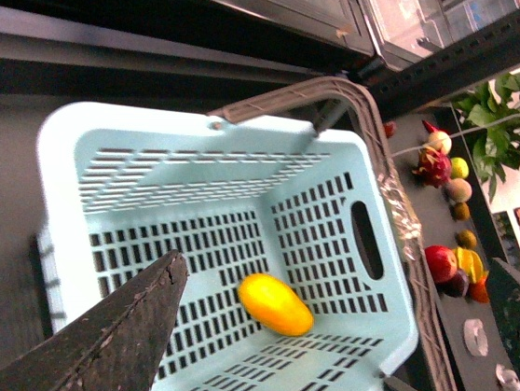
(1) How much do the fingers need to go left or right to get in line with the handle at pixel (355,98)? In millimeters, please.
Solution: It comes to 33 millimeters right.
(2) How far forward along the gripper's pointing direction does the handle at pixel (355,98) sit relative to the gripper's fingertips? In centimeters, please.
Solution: 20 centimeters or so.
